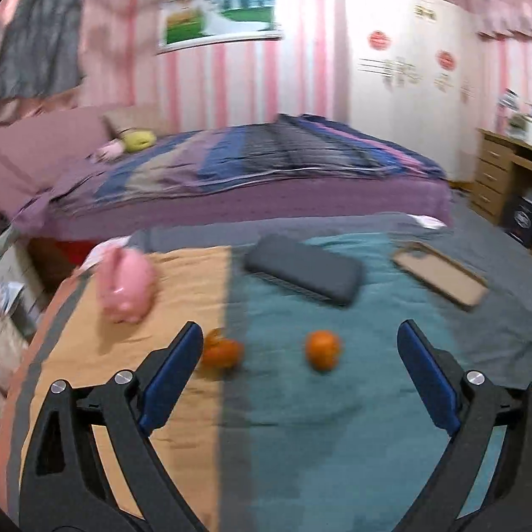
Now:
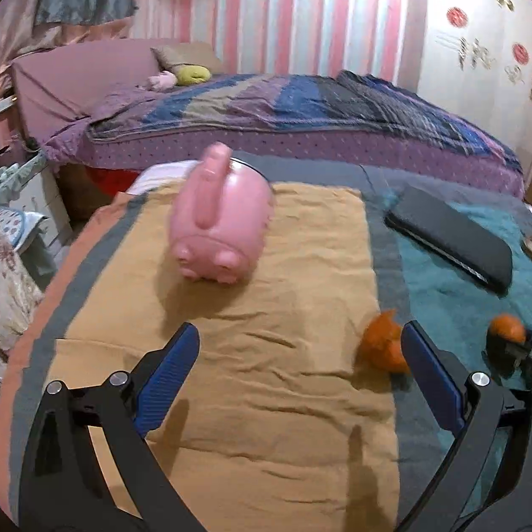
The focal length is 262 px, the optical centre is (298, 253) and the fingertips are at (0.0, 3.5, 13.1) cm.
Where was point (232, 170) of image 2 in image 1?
[123, 255]
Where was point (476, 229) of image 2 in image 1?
[324, 258]
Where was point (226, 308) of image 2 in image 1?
[132, 335]
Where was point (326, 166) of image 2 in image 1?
[213, 229]
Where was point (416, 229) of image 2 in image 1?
[264, 269]
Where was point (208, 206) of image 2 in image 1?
[110, 280]
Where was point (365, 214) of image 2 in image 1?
[226, 265]
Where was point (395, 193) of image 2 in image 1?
[258, 242]
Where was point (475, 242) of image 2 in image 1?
[318, 269]
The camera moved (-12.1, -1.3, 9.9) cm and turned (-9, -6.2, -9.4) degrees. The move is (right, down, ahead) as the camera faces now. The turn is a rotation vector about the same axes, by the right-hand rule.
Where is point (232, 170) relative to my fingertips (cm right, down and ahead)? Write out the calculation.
In image 1: (123, 255)
Lens distortion: too large to triangulate
Depth by eye ≈ 16.3 cm
Right of the camera ≈ -4.4 cm
Down from the camera ≈ -5.5 cm
Offset = (right, down, depth) - fingertips = (-4.4, -5.5, 16.3) - (0.0, 3.5, 13.1) = (-4.4, -9.0, 3.2) cm
Would closing now pinch that exact spot? no
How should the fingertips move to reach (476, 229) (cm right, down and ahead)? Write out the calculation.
In image 1: (324, 258)
Lens distortion: too large to triangulate
Depth by eye ≈ 24.1 cm
Right of the camera ≈ 19.7 cm
Down from the camera ≈ -2.7 cm
Offset = (right, down, depth) - fingertips = (19.7, -2.7, 24.1) - (0.0, 3.5, 13.1) = (19.7, -6.2, 11.0) cm
Would closing now pinch that exact spot? no
